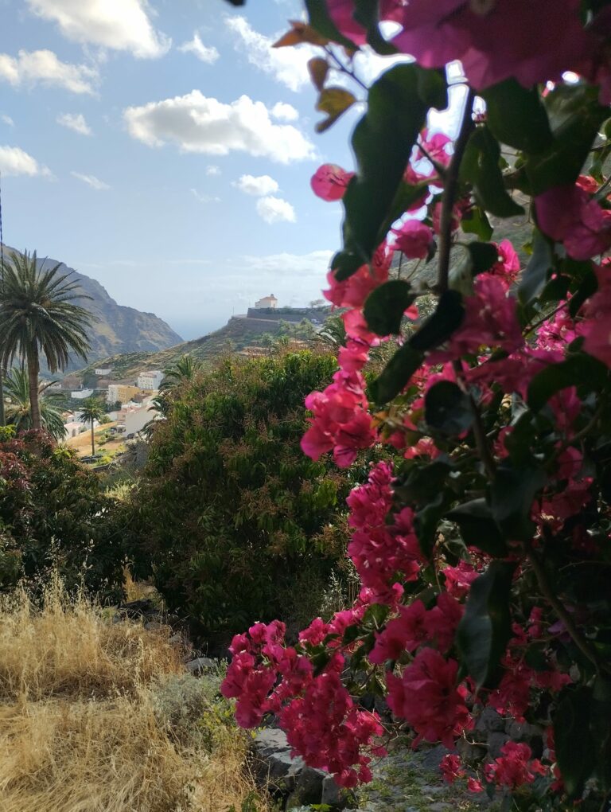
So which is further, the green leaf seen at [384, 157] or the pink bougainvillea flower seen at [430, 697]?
pink bougainvillea flower
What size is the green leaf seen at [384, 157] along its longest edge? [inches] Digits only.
3.9
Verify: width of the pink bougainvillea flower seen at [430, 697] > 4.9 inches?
Nope
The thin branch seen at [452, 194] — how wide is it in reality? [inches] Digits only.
0.2
